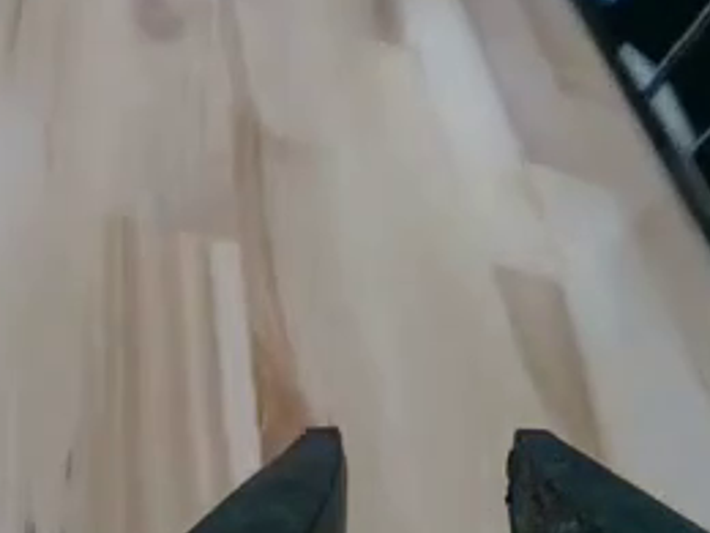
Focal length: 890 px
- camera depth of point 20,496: 18 centimetres
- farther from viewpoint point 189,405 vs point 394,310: Point 394,310
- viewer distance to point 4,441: 19 centimetres
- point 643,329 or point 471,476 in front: Point 471,476
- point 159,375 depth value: 22 centimetres
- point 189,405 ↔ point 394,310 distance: 8 centimetres
